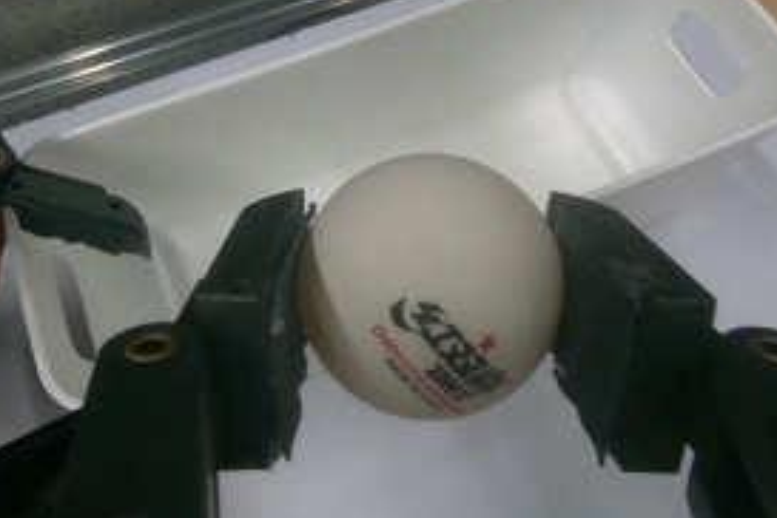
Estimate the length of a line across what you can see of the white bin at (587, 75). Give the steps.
True size ~ 27.9 cm
Opposite edges: (17, 275), (776, 23)
Size in the image = sqrt((776 - 17)**2 + (275 - 23)**2) = 800 px
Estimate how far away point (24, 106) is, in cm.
118.0
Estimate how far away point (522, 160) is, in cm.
31.3
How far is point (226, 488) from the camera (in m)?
0.251
